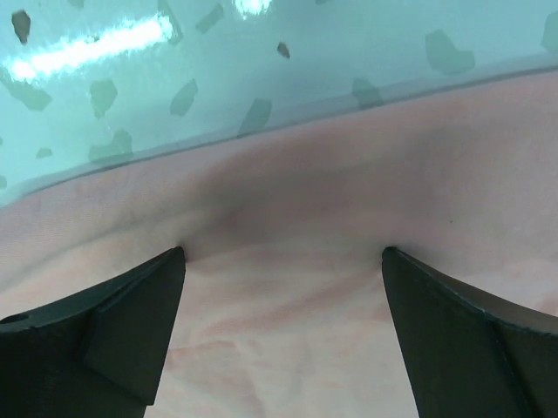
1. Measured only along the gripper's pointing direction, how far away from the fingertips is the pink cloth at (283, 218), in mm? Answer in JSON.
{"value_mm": 10}
